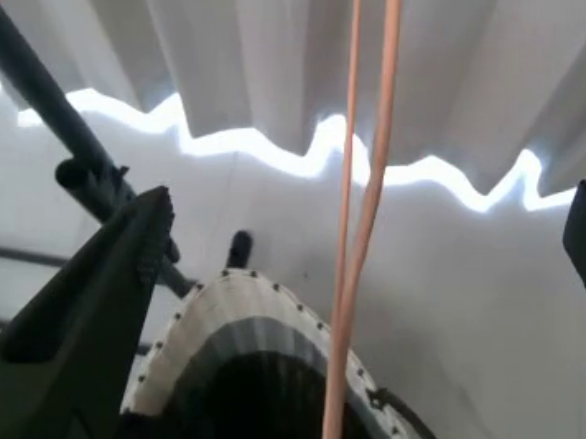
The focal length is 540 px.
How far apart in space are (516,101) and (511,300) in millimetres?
439

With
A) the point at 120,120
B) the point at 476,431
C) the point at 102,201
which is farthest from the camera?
the point at 120,120

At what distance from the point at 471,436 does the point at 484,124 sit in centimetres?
61.2

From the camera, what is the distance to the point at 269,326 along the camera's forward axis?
0.827 metres

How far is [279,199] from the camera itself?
1178 millimetres

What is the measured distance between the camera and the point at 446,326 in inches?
43.07

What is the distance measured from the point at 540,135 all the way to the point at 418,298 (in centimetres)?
41.0

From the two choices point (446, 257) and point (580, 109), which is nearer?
point (580, 109)

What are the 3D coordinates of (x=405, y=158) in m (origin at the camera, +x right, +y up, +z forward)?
(0.248, 0.133, 1.144)

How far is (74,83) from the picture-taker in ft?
3.950

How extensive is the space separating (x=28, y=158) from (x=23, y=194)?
8.5cm

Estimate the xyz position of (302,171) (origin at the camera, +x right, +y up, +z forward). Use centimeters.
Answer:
(2.4, 10.7, 119.5)

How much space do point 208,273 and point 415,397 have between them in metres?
0.492

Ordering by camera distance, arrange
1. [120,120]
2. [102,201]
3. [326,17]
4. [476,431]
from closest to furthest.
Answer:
[102,201]
[326,17]
[476,431]
[120,120]

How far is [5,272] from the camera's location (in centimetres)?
113.2

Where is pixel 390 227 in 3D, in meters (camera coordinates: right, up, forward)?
(0.217, -0.018, 1.154)

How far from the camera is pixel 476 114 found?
3.169ft

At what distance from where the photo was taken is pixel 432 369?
106.9 centimetres

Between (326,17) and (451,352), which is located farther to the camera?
(451,352)

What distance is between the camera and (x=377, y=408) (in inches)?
24.03

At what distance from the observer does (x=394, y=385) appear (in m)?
1.062

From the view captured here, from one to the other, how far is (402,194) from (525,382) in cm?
46.7

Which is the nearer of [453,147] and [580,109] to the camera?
[580,109]
